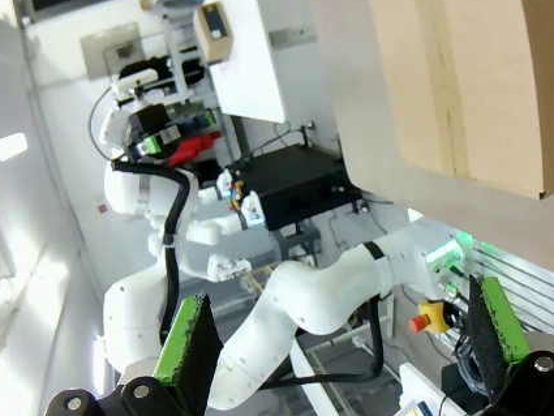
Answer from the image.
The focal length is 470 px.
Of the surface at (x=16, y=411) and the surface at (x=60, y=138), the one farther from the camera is the surface at (x=60, y=138).
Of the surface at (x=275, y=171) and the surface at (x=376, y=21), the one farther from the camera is the surface at (x=275, y=171).
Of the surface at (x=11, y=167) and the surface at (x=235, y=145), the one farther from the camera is the surface at (x=235, y=145).
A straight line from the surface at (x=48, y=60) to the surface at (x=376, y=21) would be 5.46 m long.
